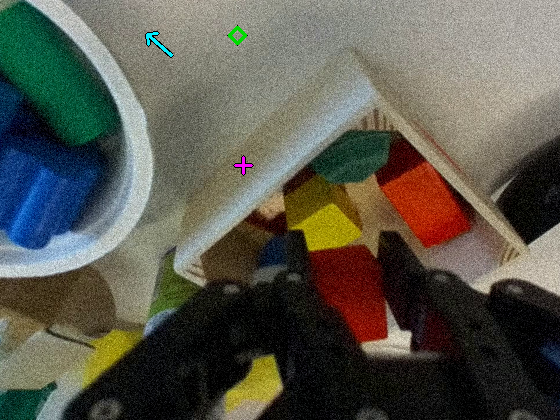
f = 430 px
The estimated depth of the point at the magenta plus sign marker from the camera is 21.6 cm.
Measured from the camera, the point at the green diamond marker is 20.4 cm away.
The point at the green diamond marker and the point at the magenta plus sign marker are 6.2 cm apart.
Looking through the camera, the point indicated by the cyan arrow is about 20.1 cm away.
